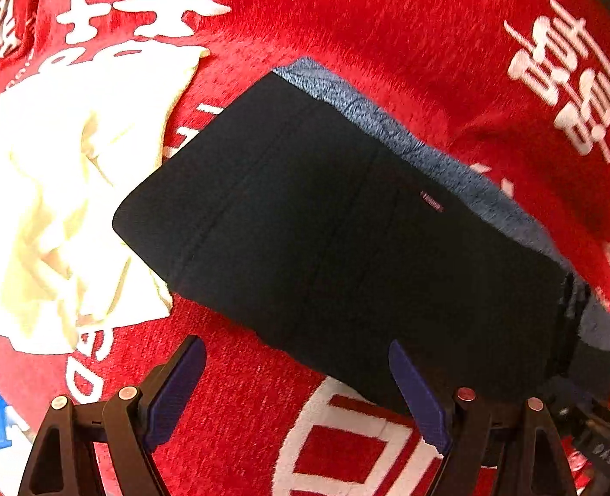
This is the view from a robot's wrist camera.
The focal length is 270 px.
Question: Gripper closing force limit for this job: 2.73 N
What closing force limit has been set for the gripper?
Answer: 2.73 N

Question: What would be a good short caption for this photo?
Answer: Gripper above clothes on red fabric

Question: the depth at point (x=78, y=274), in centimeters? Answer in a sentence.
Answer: It's roughly 12.0cm from the lens.

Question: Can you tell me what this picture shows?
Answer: A robot gripper's two fingers reach over a red fabric with white lettering, on which lie a dark folded garment and a crumpled cream-coloured cloth.

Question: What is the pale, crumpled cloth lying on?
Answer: The red fabric

